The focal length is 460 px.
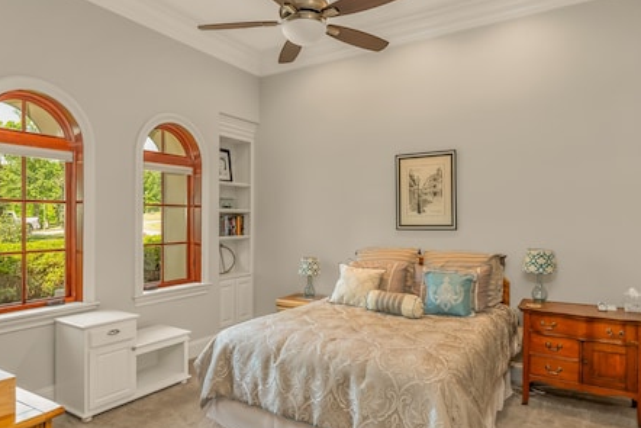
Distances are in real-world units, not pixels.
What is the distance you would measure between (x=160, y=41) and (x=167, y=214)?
1.62m

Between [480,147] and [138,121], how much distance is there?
3.00m

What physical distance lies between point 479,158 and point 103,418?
359 centimetres

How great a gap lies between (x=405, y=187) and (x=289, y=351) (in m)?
2.26

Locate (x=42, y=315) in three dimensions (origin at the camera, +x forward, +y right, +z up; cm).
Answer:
(327, -202, -74)

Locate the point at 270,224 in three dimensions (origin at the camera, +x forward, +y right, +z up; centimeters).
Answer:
(525, -58, -12)

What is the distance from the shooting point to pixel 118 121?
3.80 metres

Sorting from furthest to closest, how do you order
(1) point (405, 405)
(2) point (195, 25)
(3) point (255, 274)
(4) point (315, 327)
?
(3) point (255, 274), (2) point (195, 25), (4) point (315, 327), (1) point (405, 405)

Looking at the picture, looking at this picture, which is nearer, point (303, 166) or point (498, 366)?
point (498, 366)

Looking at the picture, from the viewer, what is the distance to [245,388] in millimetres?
2721

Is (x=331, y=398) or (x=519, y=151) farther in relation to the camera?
(x=519, y=151)

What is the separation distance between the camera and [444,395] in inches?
84.9

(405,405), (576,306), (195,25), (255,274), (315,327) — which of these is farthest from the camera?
(255,274)

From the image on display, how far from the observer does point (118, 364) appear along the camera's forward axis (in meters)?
3.29

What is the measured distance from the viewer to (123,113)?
3.85 m

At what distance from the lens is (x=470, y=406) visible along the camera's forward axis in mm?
2287

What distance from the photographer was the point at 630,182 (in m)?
3.48

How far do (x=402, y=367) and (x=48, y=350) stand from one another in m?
2.63

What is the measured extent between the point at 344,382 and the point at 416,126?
8.88ft

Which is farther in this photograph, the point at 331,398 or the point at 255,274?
the point at 255,274

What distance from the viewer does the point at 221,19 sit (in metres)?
4.38

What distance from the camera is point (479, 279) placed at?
358cm

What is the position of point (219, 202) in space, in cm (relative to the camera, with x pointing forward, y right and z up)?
(512, -113, 13)
